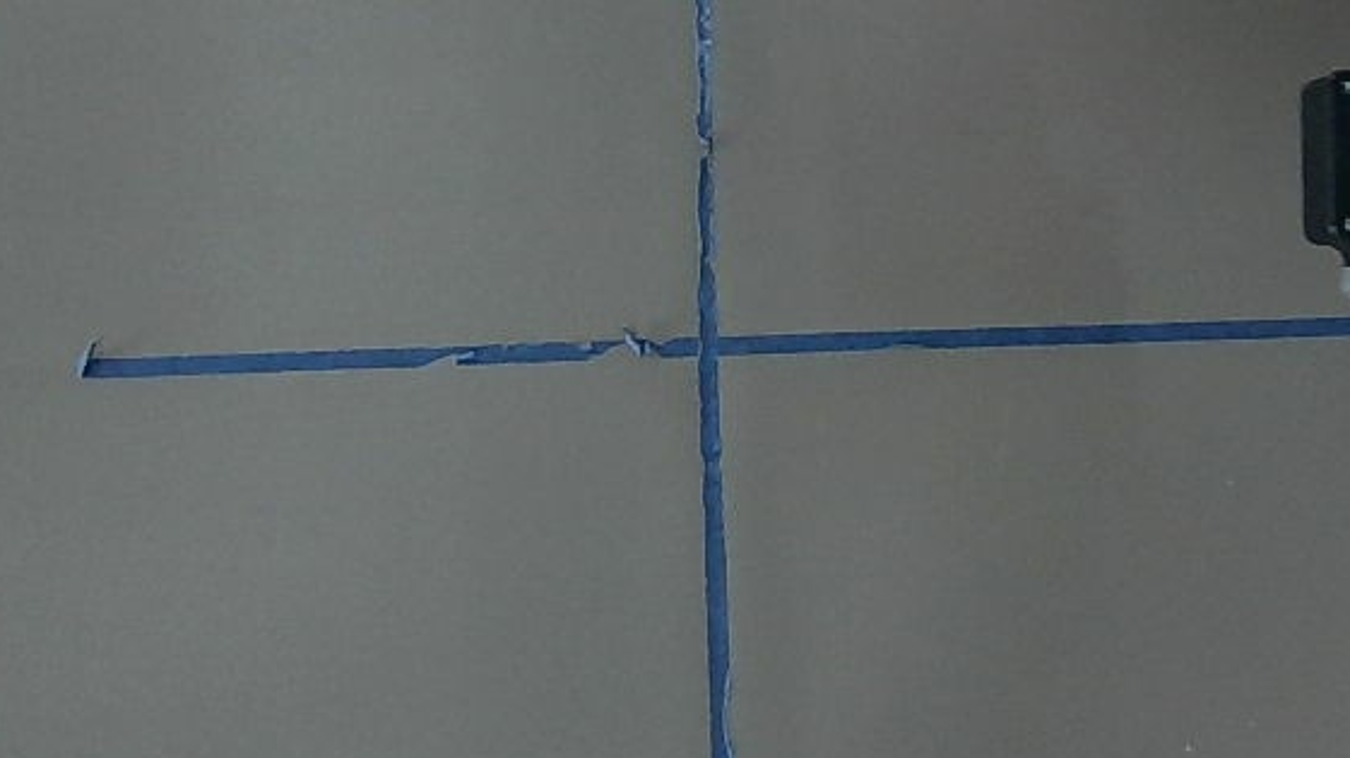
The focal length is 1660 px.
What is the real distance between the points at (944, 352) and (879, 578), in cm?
11.8
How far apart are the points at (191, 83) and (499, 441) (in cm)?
26.1
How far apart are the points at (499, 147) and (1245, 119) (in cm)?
40.1
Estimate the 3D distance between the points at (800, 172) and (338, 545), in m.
0.293
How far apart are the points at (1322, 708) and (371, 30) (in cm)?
59.0
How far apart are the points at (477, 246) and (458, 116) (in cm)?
7.6
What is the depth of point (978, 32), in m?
0.917
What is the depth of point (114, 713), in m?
0.753
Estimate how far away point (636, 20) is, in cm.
91.0
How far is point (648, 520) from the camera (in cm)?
80.1
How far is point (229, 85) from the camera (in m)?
0.883
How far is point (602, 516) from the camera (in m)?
0.797
